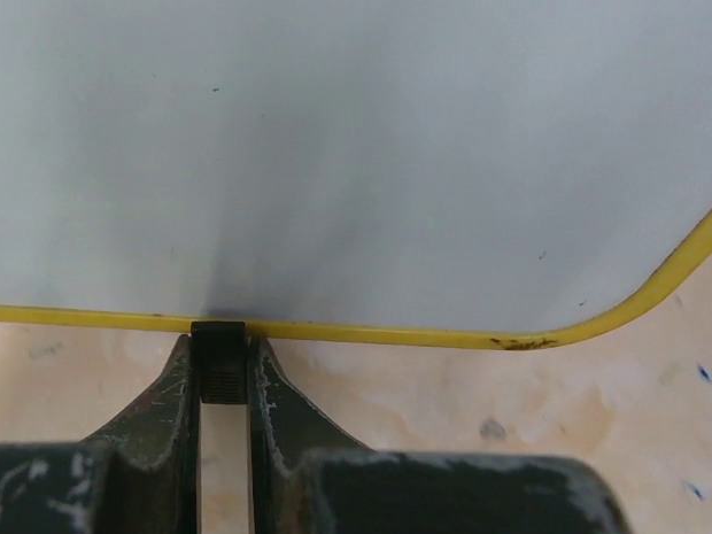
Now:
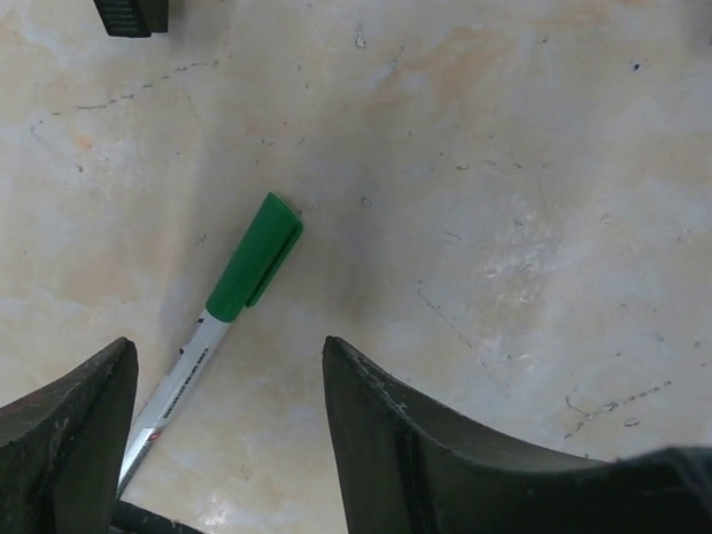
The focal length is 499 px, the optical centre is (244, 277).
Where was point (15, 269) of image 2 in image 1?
out of view
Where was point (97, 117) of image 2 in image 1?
out of view
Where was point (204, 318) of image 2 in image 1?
out of view
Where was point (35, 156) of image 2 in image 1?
out of view
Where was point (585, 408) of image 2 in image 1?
out of view
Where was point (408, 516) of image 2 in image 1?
on the gripper
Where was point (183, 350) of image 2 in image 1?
out of view
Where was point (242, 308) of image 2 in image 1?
out of view
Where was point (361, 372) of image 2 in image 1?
on the gripper
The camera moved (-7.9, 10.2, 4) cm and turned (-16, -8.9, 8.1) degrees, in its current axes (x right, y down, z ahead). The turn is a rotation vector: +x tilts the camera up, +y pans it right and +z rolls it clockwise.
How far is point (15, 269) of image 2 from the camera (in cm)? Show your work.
Match in image 1: out of view, so can't triangulate
Depth by eye ≈ 18.0 cm
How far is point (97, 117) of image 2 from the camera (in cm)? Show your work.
Match in image 1: out of view, so can't triangulate
Depth by eye ≈ 16.2 cm
